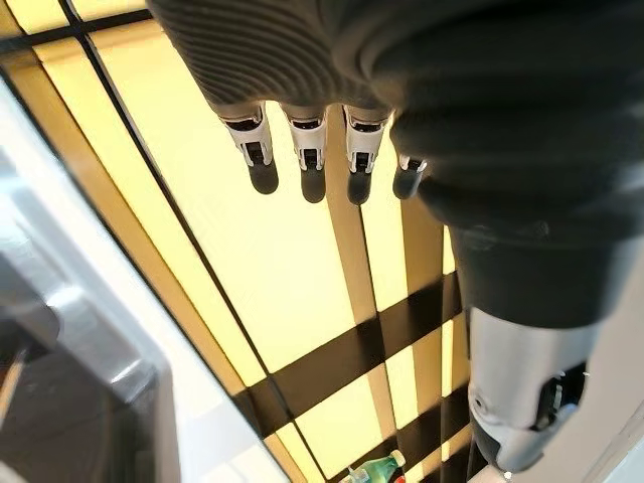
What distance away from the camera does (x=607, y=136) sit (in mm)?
52

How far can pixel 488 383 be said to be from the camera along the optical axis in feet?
0.340

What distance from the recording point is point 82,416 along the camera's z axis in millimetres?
307

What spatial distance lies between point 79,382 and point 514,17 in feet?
1.326

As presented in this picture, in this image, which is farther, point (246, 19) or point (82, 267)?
point (82, 267)

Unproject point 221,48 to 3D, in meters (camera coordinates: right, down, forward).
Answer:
(-0.024, -0.047, 0.071)

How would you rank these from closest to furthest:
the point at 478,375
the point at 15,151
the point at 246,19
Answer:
the point at 246,19
the point at 478,375
the point at 15,151

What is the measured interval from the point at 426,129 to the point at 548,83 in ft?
0.069

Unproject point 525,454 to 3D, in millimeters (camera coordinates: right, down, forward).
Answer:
(74, 74, 119)

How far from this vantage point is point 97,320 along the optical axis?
0.306 meters

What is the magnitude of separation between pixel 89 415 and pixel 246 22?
38.7 centimetres

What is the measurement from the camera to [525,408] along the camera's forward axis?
10.2 cm

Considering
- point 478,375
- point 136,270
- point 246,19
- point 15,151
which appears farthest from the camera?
point 136,270

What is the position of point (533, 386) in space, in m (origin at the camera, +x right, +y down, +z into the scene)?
(0.061, 0.038, 0.095)

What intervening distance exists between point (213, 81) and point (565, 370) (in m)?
0.124

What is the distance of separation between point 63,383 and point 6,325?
94mm

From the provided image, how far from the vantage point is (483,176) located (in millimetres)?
63

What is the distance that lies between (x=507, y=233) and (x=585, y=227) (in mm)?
13

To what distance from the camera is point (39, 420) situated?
28.3 cm

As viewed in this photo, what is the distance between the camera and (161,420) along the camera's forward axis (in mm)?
308

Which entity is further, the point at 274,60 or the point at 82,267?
the point at 82,267

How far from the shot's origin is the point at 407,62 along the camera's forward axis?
0.188 feet
